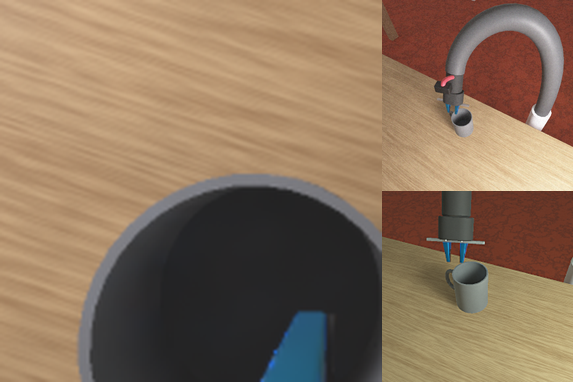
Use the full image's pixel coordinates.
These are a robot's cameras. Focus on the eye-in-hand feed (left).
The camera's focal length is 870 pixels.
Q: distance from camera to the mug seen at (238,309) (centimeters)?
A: 32.4 cm
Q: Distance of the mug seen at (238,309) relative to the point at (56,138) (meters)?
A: 0.093 m
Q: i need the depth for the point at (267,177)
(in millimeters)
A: 221 mm
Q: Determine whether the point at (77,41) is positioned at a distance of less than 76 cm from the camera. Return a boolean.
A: True
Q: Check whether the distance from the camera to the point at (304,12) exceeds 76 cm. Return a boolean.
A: False
